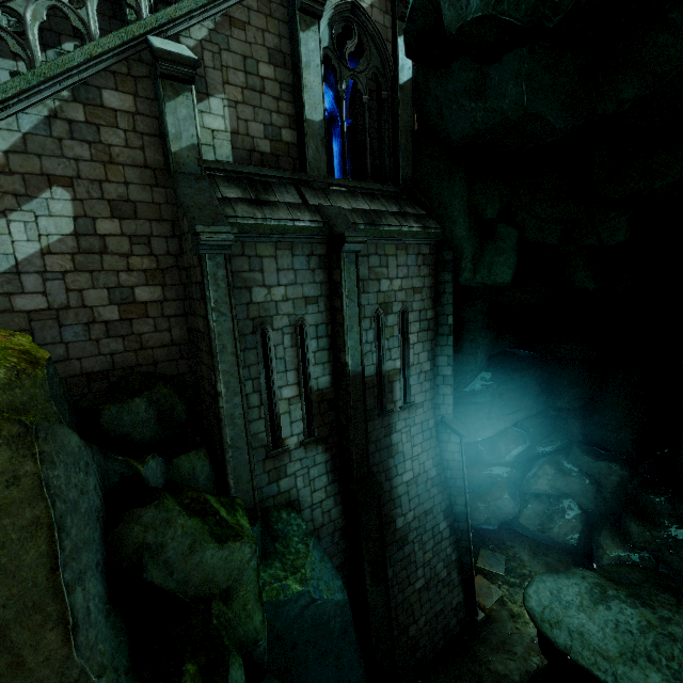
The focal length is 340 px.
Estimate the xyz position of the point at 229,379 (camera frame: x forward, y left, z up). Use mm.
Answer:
(6773, 2212, -751)

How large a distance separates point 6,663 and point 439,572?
11.9m

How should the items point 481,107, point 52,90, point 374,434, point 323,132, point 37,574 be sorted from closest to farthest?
point 37,574, point 52,90, point 481,107, point 323,132, point 374,434

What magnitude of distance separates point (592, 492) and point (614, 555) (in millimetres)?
2430

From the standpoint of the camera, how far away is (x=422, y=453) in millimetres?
11141

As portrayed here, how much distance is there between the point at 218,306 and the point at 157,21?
5605 millimetres

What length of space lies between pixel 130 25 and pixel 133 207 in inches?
127

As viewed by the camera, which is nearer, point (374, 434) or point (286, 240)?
point (286, 240)

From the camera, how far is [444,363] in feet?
36.4

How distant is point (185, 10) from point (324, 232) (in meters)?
5.01

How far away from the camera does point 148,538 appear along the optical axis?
4.32 m

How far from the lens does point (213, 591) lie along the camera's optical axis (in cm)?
468

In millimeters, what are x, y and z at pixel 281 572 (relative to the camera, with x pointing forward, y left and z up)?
(6824, 1205, -4617)

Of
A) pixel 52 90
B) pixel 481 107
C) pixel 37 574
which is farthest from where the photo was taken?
pixel 481 107

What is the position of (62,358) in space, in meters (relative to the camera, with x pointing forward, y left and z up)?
(6.46, 5.28, -0.31)

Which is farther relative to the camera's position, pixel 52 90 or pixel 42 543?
pixel 52 90

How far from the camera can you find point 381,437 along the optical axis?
10133 mm

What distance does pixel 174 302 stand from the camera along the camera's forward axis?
294 inches

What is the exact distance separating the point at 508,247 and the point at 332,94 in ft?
26.3

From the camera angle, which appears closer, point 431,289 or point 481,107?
point 481,107

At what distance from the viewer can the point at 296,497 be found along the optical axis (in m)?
8.59

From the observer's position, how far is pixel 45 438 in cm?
337

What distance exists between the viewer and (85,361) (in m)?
6.68
